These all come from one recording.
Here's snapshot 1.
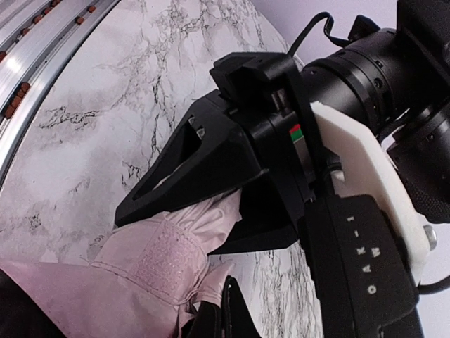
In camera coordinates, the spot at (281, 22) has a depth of 21 inches.
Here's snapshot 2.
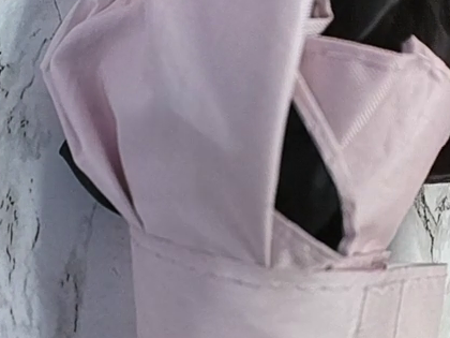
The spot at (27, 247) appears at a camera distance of 3 inches.
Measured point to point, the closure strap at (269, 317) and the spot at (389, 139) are 1 inch apart.
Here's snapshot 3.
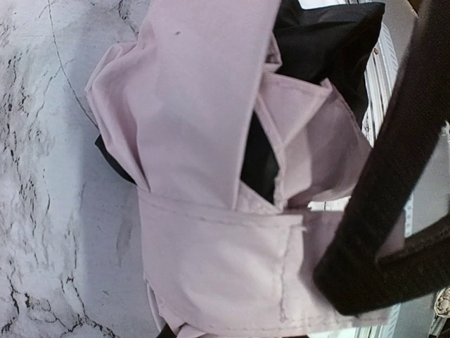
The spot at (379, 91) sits 8 inches from the camera.
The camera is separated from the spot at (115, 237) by 3 inches.
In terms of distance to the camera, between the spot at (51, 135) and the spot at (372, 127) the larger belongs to the spot at (372, 127).
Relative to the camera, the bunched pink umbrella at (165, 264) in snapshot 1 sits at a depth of 3 inches.
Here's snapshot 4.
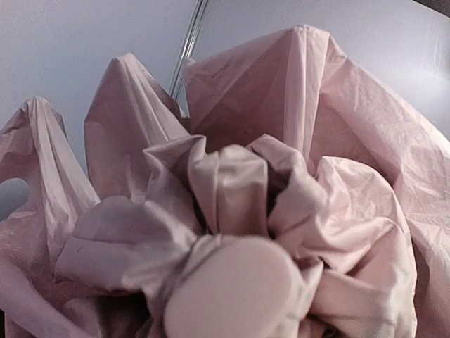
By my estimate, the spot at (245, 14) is 28 inches from the camera.
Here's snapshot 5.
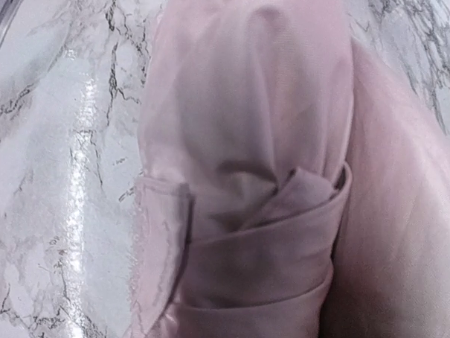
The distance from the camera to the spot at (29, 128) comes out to 4 inches.
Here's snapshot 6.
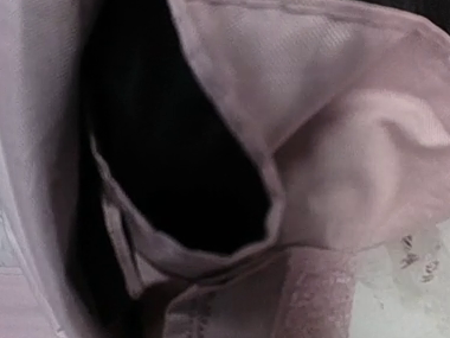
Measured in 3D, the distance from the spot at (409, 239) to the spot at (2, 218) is 6 inches.
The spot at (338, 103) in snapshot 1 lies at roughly 4 inches from the camera.
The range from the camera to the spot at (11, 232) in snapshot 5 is 4 inches.
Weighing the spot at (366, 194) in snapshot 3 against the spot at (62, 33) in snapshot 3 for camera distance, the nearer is the spot at (366, 194) in snapshot 3.
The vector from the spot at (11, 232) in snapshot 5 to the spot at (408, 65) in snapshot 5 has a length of 12 inches.
